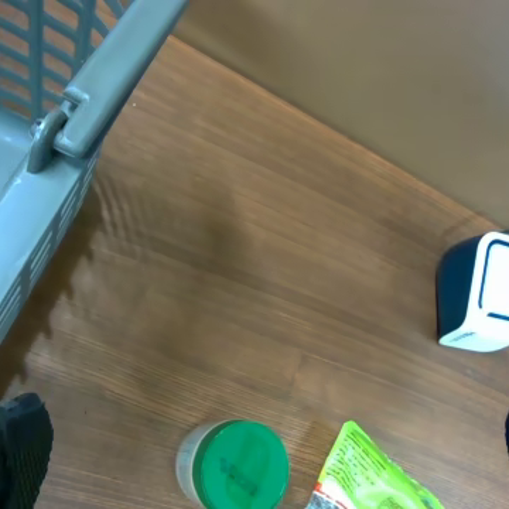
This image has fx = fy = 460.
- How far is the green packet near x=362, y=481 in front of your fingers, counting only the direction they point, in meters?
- It's 0.211 m.
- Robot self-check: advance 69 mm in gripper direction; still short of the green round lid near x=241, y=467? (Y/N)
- Y
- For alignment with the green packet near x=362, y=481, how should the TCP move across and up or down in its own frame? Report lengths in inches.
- It's 2.9 in to the right and 11.6 in down in the gripper's frame.
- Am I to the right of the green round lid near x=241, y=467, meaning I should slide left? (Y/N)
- Y
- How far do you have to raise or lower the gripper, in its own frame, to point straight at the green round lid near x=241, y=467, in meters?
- Shift 0.201 m down.
